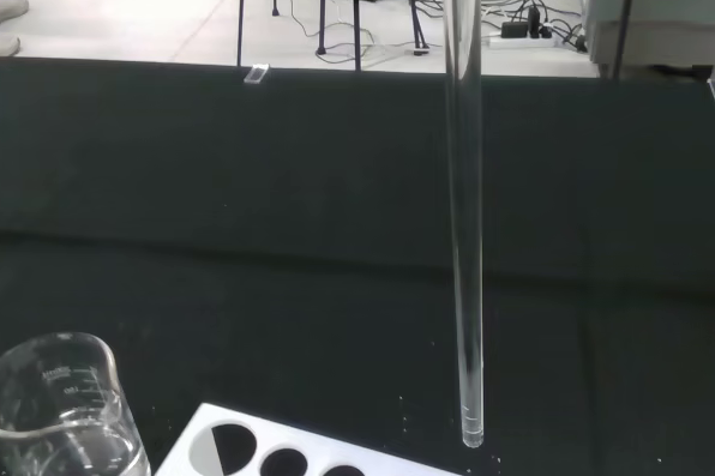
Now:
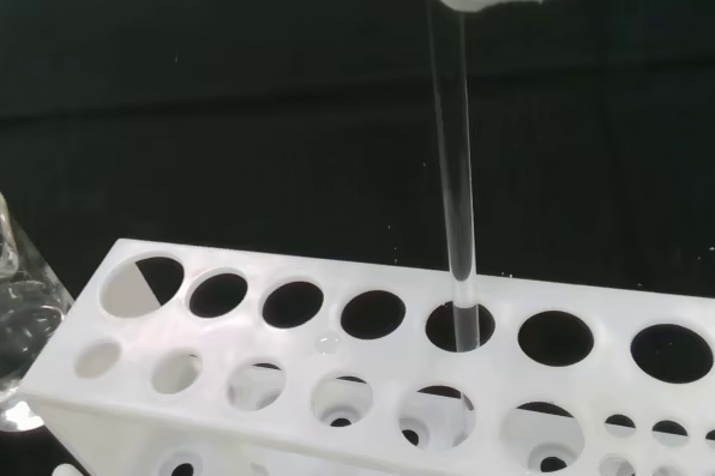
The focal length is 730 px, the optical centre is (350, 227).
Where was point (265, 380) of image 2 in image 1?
out of view
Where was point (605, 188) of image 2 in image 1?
[578, 392]
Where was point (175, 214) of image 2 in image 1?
[217, 356]
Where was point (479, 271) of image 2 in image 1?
[472, 451]
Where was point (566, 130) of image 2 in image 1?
[551, 332]
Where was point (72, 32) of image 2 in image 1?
[131, 164]
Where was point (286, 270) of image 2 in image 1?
[337, 454]
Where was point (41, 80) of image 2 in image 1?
[102, 207]
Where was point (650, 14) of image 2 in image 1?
[625, 238]
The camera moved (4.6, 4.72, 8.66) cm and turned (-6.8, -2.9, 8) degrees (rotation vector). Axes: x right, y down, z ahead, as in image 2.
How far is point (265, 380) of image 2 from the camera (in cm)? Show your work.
In image 1: out of view, so can't triangulate
Estimated depth ≈ 32.5 cm
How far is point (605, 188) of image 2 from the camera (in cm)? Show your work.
In image 1: (578, 392)
Lens distortion: small
Corrected for the turn = (578, 392) rotated by (6.8, 2.9, -8) degrees = (630, 270)
Shift in y = 270 - 188 = 82 px
Pixels from centre = 270 - 227 = 43 px
Depth = (focal length · move down - pixels from centre · move ahead) / shift = (730 · 4.72 - 43 · 8.66) / 82 = (3445.6 - 372.38) / 82 = 3073.22 / 82 = 37.5 cm
